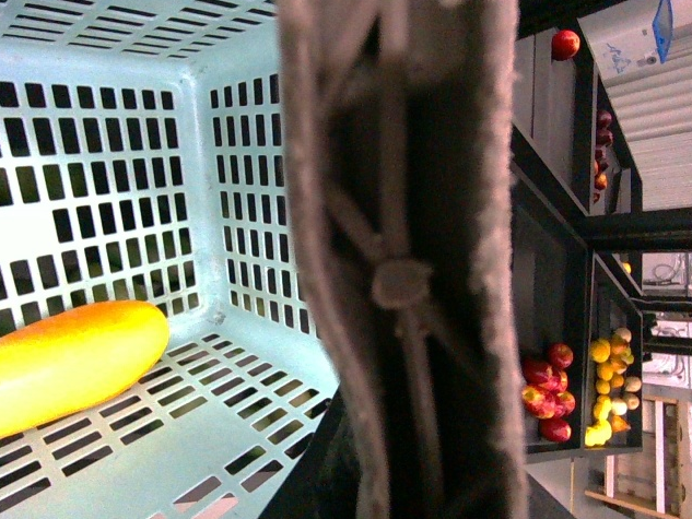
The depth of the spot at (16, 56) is 23.8cm.
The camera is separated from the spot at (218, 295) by 35.1cm.
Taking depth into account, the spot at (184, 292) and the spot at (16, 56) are 17.6cm apart.
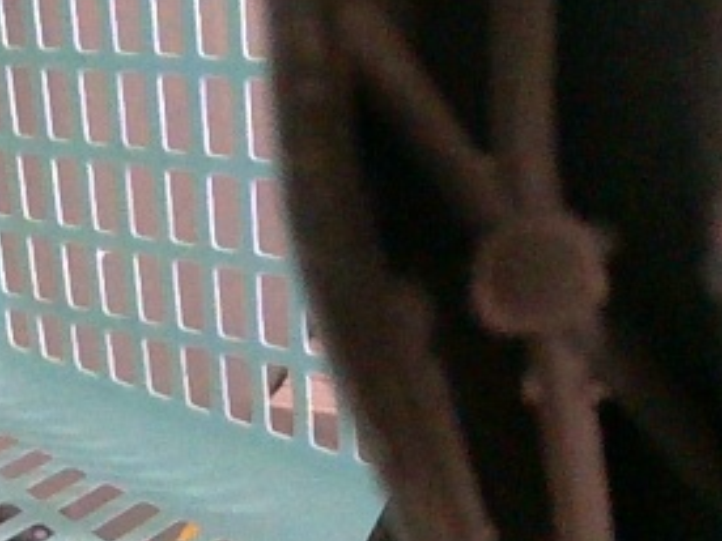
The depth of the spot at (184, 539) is 29.3cm.
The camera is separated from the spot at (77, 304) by 33.3cm.
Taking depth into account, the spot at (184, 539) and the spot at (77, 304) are 8.5cm apart.
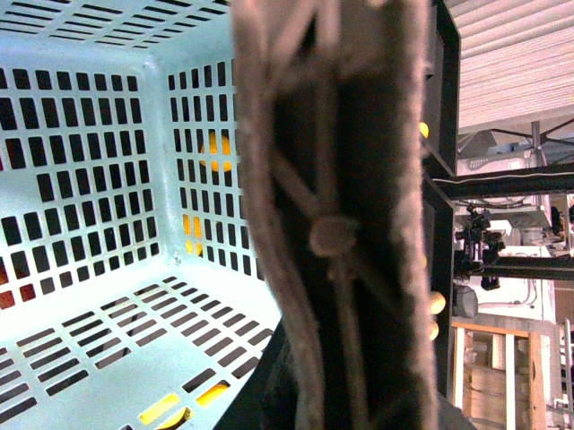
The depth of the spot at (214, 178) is 31.3cm.
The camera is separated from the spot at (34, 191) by 26.6cm.
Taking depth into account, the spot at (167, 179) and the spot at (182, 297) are 11.2cm apart.
